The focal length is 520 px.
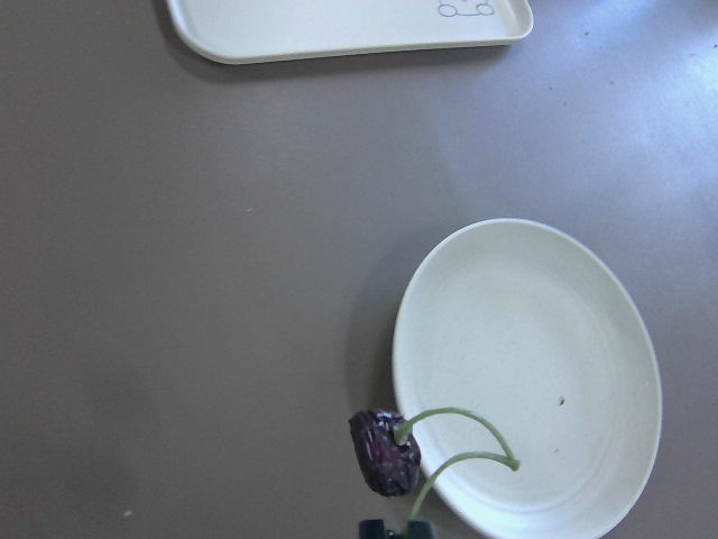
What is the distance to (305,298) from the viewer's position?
1.023 feet

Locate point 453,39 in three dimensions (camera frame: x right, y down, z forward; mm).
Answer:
(75, -185, 414)

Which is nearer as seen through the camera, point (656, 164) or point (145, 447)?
point (145, 447)

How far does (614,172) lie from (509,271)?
164 mm

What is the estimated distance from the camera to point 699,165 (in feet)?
1.63

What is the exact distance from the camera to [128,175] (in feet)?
0.97

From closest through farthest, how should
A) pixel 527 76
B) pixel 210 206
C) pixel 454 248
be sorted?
pixel 210 206 < pixel 454 248 < pixel 527 76

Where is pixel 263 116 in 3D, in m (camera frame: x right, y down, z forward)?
(-0.063, -0.102, 0.341)

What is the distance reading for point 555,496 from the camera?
32.2cm

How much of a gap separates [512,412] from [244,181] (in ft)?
0.73

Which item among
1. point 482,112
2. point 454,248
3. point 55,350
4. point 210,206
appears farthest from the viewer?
point 482,112

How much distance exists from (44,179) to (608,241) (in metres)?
0.40

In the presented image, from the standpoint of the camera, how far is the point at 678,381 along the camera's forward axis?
0.40 m

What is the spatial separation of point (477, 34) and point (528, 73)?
5.6 centimetres

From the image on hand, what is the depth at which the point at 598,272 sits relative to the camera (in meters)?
0.37

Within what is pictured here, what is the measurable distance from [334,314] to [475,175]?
160mm

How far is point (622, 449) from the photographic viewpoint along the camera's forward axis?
0.34 metres

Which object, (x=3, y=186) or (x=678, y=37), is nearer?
(x=3, y=186)

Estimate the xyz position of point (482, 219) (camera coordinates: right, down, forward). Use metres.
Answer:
(0.090, -0.039, 0.380)

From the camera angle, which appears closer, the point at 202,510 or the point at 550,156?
the point at 202,510

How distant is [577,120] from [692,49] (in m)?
0.23

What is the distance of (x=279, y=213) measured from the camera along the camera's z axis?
0.32 m

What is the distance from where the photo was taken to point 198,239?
30.0 cm
